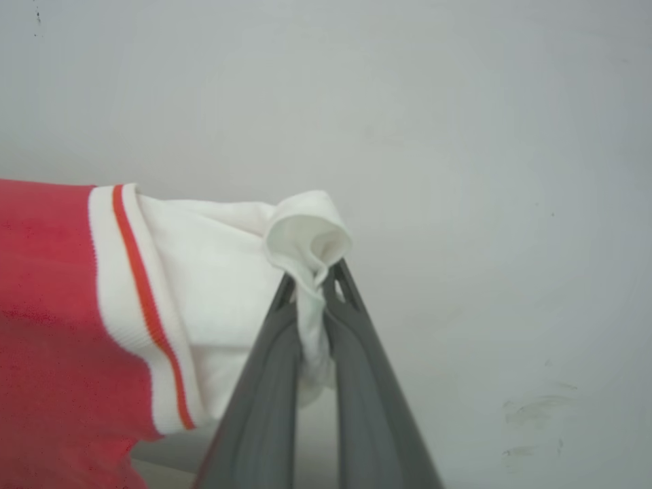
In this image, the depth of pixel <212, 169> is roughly 0.338 m.
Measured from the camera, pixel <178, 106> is 0.315 m away.
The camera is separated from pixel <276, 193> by 0.346 m.
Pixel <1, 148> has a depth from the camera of 0.327 m.
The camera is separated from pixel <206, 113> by 0.317 m.
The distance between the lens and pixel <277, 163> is 0.336 m.
